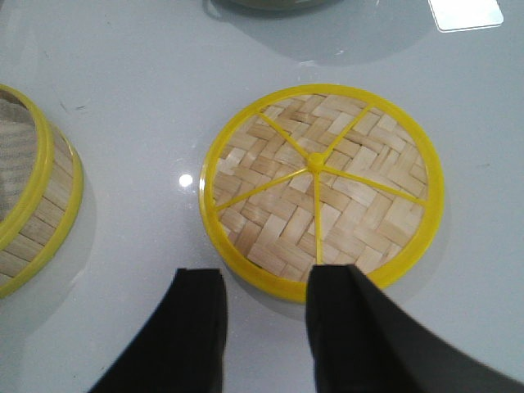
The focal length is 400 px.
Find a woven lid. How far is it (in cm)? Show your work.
Pixel: (321, 175)
Endpoints: (201, 211), (439, 168)
Apparent size = √((439 - 201)² + (211 - 168)²) = 242 px
True size ≈ 21.6 cm
Depth = focal length × true size / apparent size = 400 × 21.6 / 242 = 35.7 cm
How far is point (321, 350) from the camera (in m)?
0.082
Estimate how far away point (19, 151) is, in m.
0.405
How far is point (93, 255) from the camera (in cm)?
37.8
